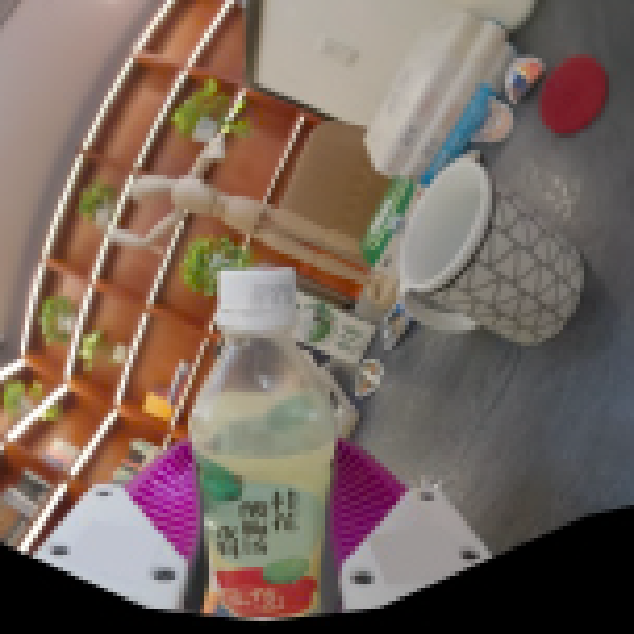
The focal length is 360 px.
Question: What depth does the camera see point (x=394, y=239) at (metres)? No need to be exact.
Answer: 0.3 m

Question: Is the camera more than 1 m away from point (x=85, y=193)?
Answer: Yes

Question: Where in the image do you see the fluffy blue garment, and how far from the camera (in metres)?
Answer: I don't see a fluffy blue garment.

